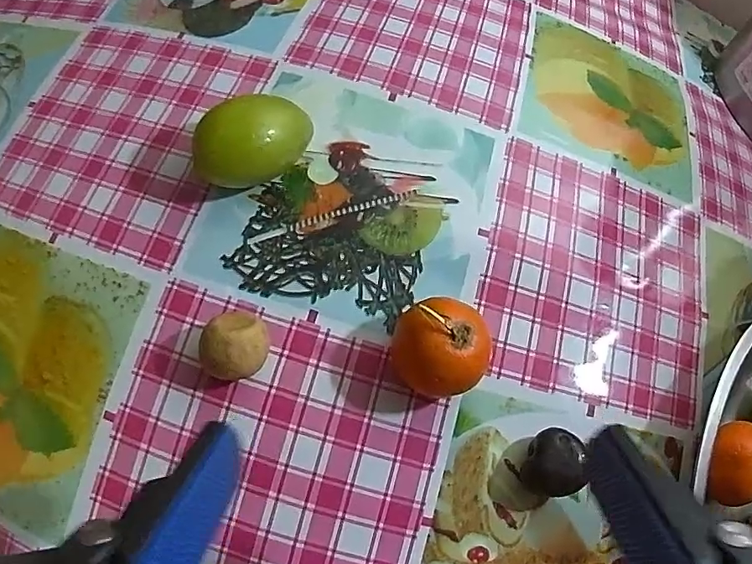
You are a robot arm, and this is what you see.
Which side of the small brown fruit located at 234,346, left or right in the image, would need padding to protect it from a sideways knock against the tangerine located at 441,346?
Answer: right
If the tangerine located at 441,346 slid steadily rightward across the picture while the small brown fruit located at 234,346 stayed put, would their side-to-side gap shrink at first?
Answer: no
To set a block down between the dark plum and the green fruit located at 252,141 in the image, which side of the dark plum should it go on, left or right?
Answer: left
Suppose the dark plum moved straight down the image without any sideways drift. Would it end up in the right half of the frame?
Answer: yes
In a list sorted by increasing x-coordinate, would an object exactly at the image centre come after or before the green fruit located at 252,141?
Answer: after
Measuring distance in pixels from the image's bottom edge, which of the small brown fruit located at 234,346 or the dark plum is closer?
Answer: the dark plum
